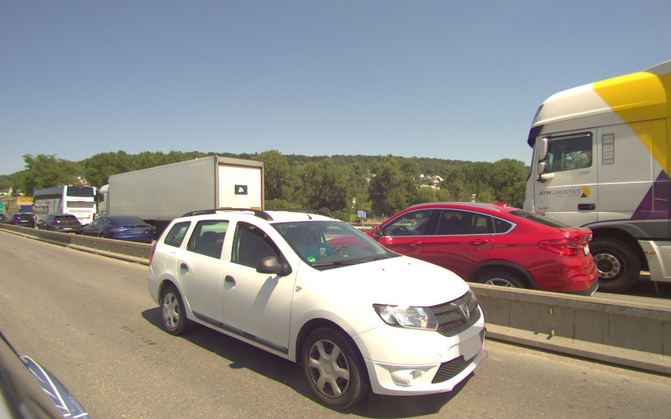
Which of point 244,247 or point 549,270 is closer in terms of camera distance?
point 549,270

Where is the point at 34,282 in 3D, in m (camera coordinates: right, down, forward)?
(-6.76, 1.59, 7.85)

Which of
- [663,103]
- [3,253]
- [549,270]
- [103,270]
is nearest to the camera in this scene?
[549,270]

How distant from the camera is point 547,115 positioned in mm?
7157

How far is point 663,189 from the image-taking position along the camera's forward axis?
5.88 metres

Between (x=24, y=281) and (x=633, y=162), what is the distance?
12.6 m

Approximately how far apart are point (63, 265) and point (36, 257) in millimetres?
3468

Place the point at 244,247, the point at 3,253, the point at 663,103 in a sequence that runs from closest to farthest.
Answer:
the point at 244,247 < the point at 663,103 < the point at 3,253

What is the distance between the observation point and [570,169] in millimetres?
6752

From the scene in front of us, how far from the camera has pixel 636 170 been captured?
6096 millimetres

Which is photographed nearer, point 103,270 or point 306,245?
point 306,245

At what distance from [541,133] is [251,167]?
12072mm

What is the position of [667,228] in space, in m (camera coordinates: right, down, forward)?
(5.41, 0.29, 5.83)

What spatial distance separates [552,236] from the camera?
4.41m

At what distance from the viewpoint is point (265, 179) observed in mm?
16855

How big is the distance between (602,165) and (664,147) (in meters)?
0.85

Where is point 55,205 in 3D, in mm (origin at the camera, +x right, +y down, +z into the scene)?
(-26525, -385, 33093)

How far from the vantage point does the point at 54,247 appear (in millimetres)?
16285

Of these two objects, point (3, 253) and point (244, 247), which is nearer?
point (244, 247)

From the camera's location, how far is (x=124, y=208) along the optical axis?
866 inches

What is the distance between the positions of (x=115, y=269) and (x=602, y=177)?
11619 millimetres

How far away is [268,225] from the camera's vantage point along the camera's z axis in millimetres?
5161

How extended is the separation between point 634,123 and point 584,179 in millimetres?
1151
